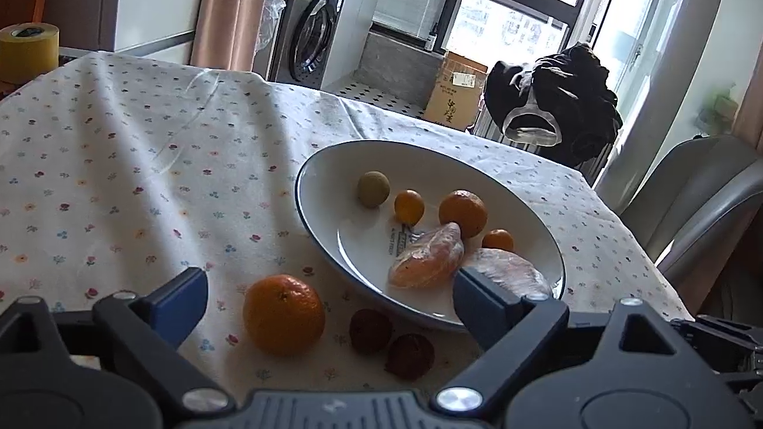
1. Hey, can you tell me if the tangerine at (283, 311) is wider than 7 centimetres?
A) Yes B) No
B) No
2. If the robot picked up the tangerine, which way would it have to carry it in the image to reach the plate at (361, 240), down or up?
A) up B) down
A) up
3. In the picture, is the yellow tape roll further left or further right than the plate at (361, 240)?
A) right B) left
B) left
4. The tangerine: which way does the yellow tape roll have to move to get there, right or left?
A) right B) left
A) right
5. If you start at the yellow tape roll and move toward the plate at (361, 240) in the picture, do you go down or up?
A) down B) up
A) down
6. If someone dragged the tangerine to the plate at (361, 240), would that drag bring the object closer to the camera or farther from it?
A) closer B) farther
B) farther
